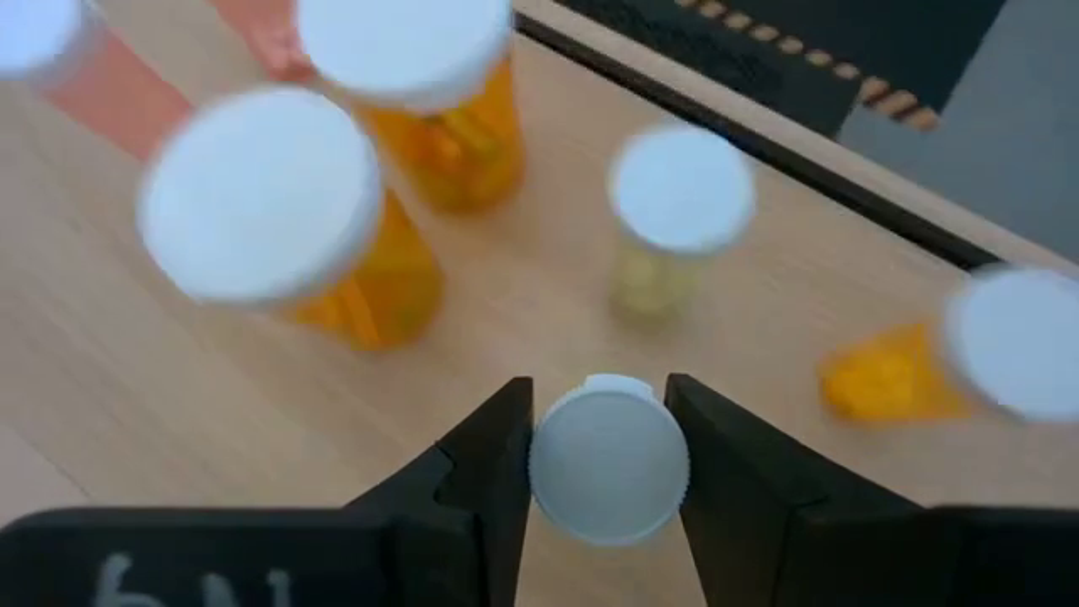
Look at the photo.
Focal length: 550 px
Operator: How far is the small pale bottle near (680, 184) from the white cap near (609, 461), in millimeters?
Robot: 52
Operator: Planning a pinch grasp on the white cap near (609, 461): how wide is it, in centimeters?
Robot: 2.6
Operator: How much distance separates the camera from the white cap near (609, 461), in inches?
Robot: 3.5
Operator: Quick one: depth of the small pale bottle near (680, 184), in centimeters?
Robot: 10.3
